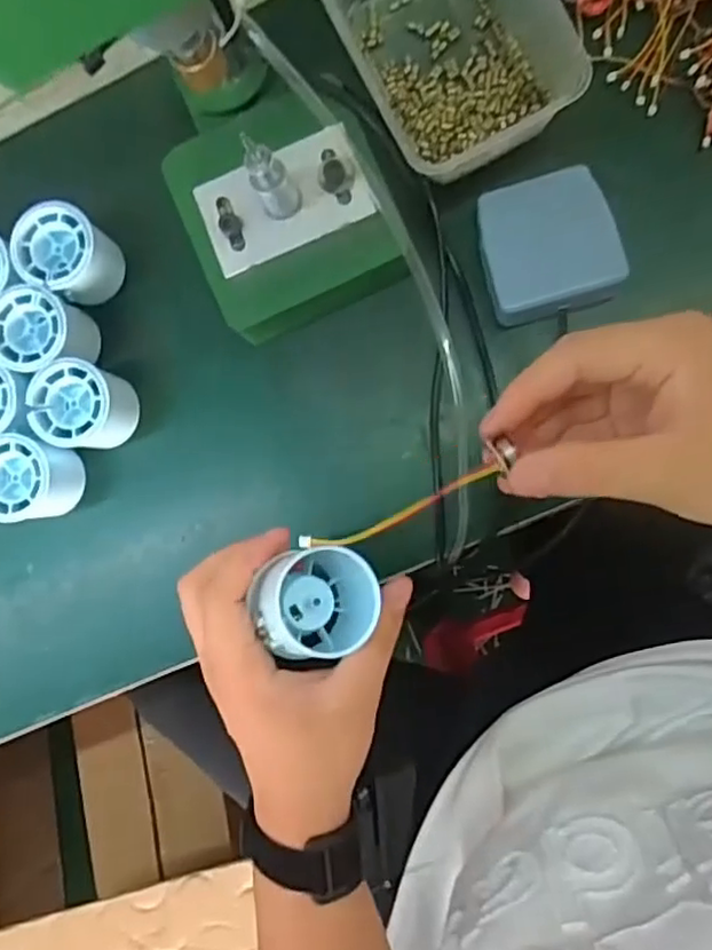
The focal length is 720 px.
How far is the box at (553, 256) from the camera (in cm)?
45.6
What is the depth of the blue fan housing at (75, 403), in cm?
48.1
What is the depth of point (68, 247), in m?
0.46
